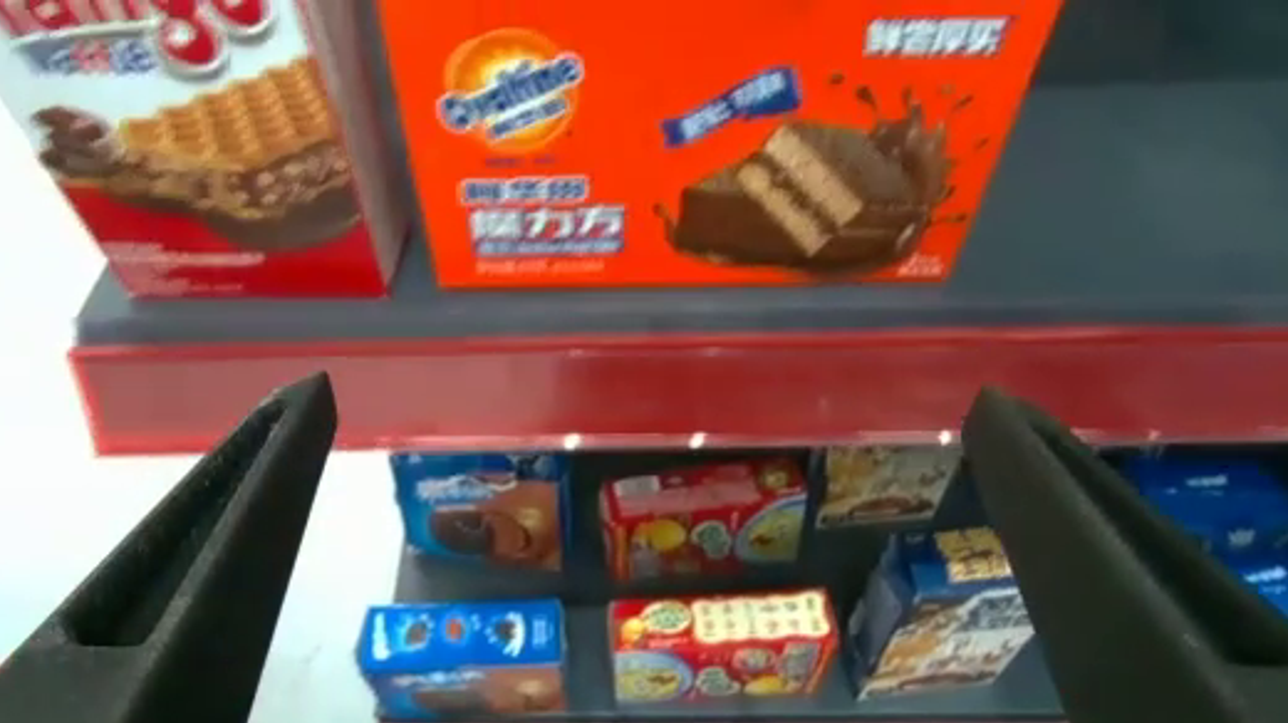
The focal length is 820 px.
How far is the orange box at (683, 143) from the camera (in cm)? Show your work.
Actual size: about 16.1 cm
Endpoints: (409, 143), (1001, 143)
Size in pixels = 1001 - 409 = 592 px
Distance from the camera = focal length * actual size / size in pixels = 820 * 16.1 / 592 = 22.3 cm
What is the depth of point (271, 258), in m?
0.252
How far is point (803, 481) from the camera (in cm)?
56.3
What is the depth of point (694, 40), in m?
0.199
